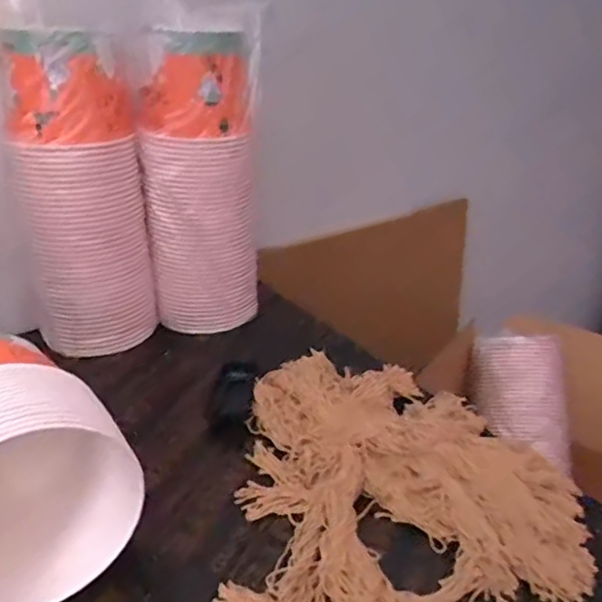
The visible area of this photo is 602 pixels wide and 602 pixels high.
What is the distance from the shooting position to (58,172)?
0.725 m

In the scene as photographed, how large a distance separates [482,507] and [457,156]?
0.554 metres

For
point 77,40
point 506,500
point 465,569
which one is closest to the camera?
point 465,569

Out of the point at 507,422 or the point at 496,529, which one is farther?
the point at 507,422

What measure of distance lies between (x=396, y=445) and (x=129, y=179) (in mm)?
510

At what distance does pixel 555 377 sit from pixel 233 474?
748 millimetres

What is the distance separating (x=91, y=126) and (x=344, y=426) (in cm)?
48.9

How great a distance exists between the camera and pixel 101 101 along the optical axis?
73.3 cm

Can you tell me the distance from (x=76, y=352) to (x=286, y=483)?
41.5 centimetres

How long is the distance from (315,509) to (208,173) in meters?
0.456

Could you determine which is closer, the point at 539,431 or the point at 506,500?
the point at 506,500

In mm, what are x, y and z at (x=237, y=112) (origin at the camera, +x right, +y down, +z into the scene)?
(-89, -265, 803)

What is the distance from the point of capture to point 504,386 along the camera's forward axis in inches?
45.56

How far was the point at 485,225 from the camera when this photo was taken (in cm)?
108.8

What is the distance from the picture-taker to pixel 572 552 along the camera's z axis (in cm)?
53.1

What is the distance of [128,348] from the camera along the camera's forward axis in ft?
2.899

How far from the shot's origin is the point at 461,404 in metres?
0.725

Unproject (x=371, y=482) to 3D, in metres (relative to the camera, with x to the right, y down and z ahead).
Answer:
(0.072, 0.185, 0.601)

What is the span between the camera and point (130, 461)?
1.674 feet

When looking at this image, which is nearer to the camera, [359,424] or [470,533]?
[470,533]

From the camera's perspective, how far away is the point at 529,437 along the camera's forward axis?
1.139 meters

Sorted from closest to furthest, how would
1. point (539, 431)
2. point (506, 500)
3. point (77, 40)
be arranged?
point (506, 500) → point (77, 40) → point (539, 431)

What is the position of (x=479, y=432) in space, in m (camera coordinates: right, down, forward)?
(0.205, 0.151, 0.670)
